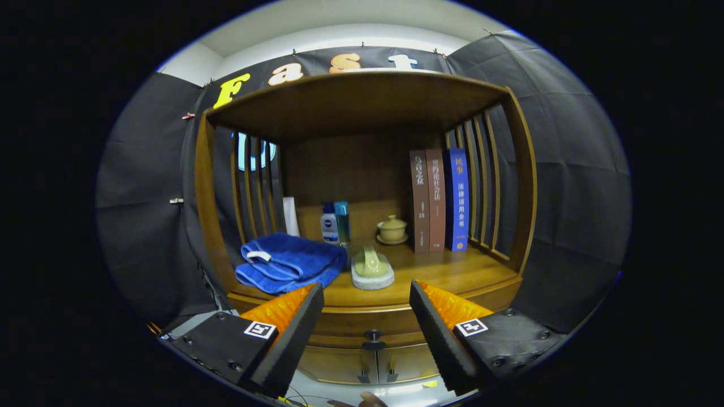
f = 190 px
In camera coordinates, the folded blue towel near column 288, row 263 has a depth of 284 millimeters.
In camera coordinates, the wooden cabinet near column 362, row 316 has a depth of 226 millimeters.
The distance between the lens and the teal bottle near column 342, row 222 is 495 millimeters.
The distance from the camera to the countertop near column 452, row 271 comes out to 308 millimeters.
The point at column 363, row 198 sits 566 millimeters from the camera.
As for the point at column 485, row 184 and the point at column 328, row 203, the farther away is the point at column 328, row 203.
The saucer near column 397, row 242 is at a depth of 477 millimeters.
